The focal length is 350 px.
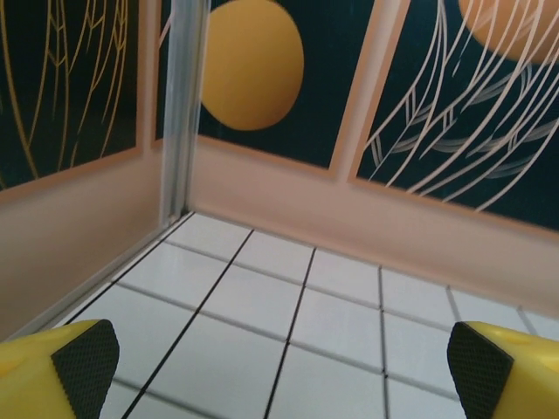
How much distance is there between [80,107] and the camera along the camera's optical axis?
353mm

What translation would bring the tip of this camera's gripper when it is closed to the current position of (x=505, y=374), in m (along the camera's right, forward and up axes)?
(0.046, -0.022, 0.000)

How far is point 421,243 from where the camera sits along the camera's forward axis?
1.713 feet

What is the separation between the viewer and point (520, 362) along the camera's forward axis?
0.222 feet

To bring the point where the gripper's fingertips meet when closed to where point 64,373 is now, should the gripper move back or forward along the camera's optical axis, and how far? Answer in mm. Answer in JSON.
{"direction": "back", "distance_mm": 21}

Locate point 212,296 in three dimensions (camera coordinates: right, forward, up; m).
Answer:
(-0.074, 0.391, -0.096)

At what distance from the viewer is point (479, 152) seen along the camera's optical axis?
18.03 inches

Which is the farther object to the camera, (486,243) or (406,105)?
(486,243)

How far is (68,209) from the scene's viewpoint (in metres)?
0.361

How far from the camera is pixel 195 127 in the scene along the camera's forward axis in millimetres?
539

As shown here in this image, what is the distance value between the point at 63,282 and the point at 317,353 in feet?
0.935

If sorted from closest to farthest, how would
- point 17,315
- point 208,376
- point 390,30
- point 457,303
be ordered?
point 208,376
point 17,315
point 390,30
point 457,303

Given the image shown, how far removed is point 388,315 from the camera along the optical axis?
419 mm

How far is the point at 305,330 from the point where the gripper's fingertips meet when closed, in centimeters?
29.4

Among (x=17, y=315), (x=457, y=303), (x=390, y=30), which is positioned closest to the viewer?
(x=17, y=315)

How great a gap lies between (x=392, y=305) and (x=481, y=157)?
0.232m

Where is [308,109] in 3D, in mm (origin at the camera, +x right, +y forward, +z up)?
(44, 494, 146)

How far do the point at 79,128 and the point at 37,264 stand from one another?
0.470 feet

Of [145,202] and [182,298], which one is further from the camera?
[145,202]

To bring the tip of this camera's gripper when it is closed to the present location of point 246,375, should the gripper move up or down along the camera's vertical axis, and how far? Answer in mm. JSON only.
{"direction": "down", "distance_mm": 113}

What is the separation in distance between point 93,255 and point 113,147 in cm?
13.2

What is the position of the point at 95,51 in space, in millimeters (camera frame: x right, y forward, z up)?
(-188, 352, 165)

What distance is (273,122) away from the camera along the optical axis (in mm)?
514

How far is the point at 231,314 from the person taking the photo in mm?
371

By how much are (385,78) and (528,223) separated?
28.2 cm

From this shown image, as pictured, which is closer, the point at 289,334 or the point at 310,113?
the point at 289,334

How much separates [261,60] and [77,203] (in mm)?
305
